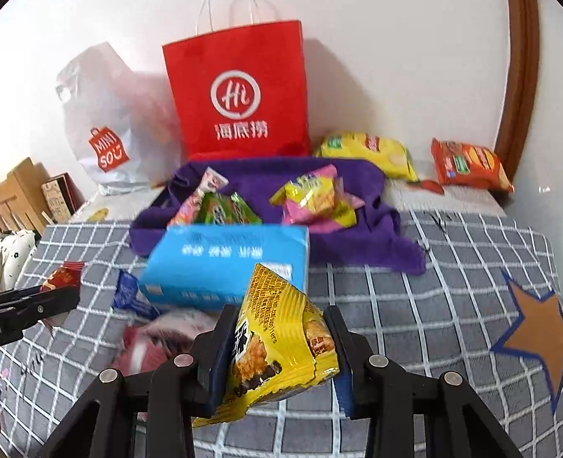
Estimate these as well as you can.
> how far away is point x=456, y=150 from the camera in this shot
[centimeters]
42.0 centimeters
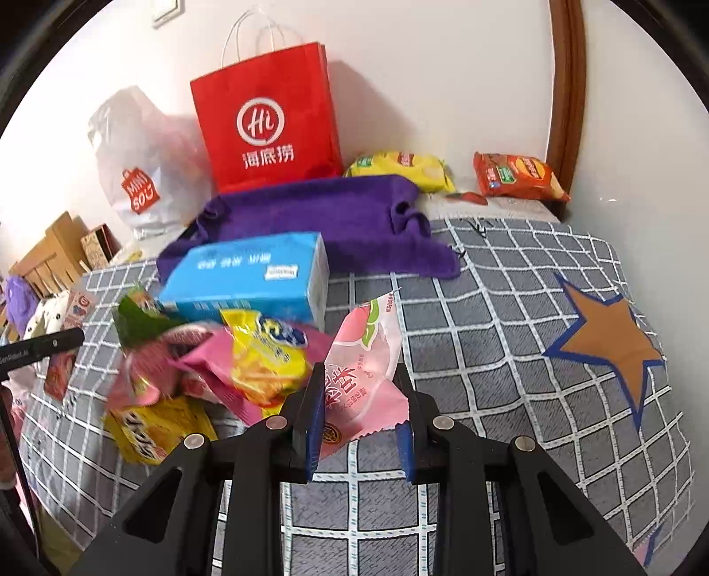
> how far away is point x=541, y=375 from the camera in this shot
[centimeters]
17.9 centimeters
